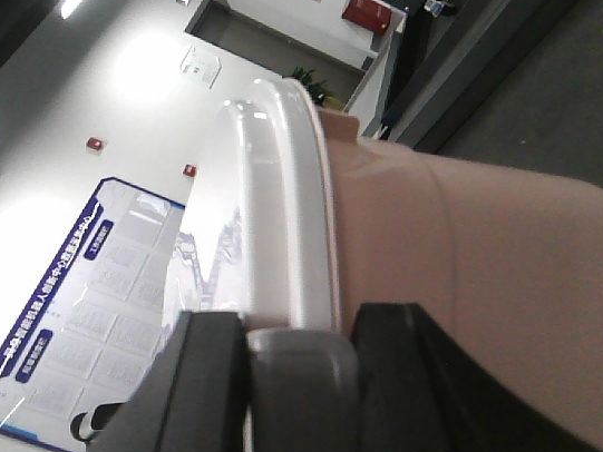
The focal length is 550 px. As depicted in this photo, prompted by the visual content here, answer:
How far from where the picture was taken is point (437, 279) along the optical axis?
0.146m

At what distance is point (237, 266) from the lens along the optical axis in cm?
13.8

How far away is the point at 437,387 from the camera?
0.086m

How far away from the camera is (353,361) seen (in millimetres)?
103

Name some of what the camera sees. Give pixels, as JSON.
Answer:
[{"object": "blue poster", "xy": [73, 305]}]

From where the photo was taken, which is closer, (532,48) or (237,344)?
(237,344)

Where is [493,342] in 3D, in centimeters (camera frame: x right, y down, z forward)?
(5.1, 3.1, 15.1)

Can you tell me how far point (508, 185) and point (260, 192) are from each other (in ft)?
0.285

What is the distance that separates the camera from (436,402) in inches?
3.24

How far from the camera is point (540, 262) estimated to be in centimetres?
16.1

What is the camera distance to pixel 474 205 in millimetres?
159

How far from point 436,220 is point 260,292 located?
61 millimetres

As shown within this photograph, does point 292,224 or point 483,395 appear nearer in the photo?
point 483,395

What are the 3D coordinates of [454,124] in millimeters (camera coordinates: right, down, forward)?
(370, -248, 1339)

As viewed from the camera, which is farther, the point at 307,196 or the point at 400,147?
the point at 400,147

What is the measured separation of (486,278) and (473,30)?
894 mm

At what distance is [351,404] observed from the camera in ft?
0.325
